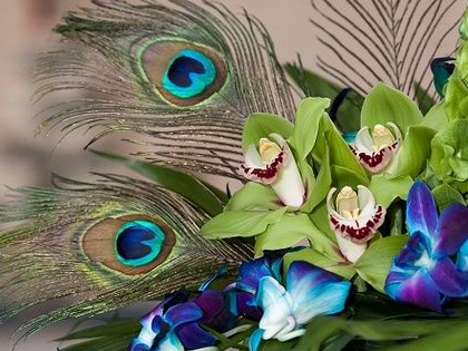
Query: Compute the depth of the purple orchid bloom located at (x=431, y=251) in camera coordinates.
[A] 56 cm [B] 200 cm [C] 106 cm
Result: C
